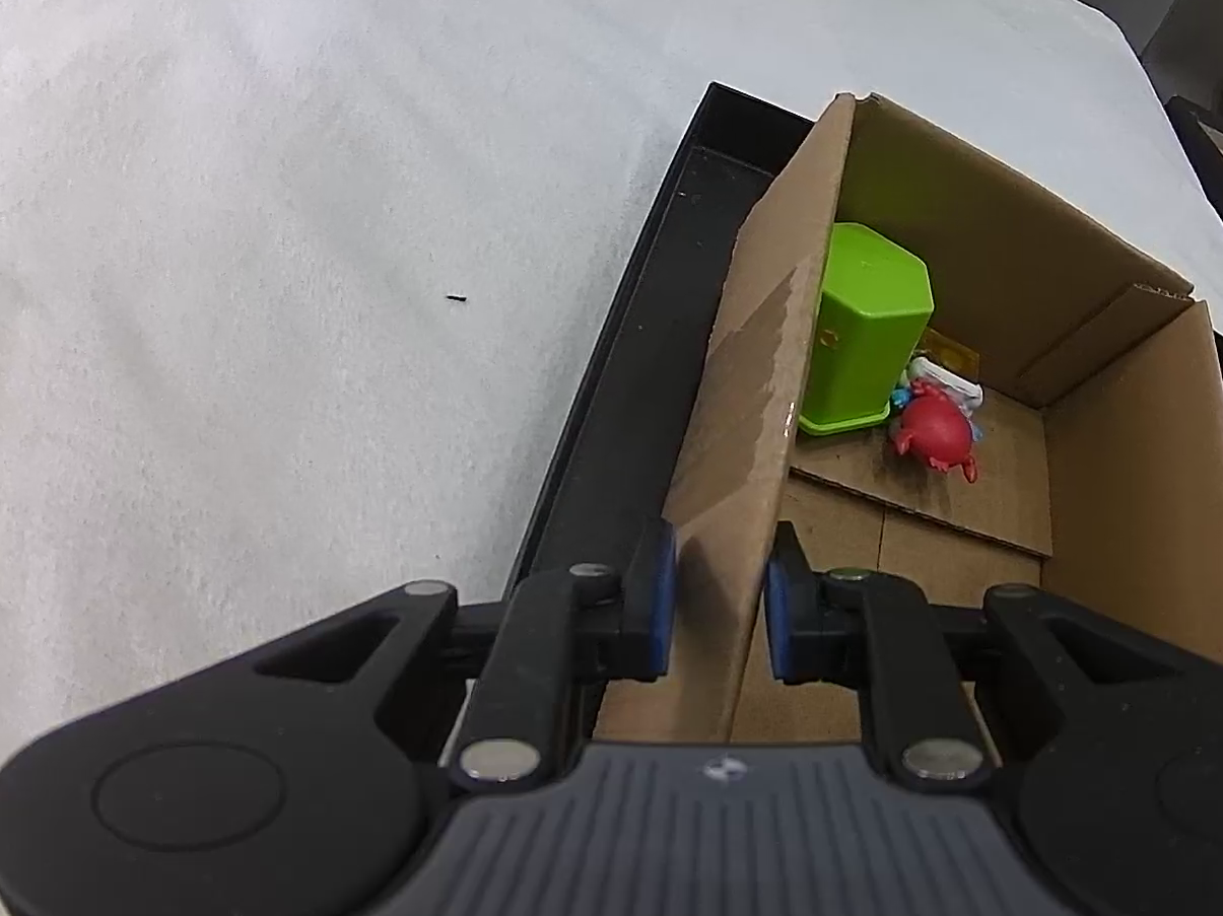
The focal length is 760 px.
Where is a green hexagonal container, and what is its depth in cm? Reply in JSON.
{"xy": [858, 331], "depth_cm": 20.7}
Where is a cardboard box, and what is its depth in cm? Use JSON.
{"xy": [945, 391], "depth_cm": 24.2}
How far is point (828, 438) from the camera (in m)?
0.24
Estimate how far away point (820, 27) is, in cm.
40.6
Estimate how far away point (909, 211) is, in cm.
22.6
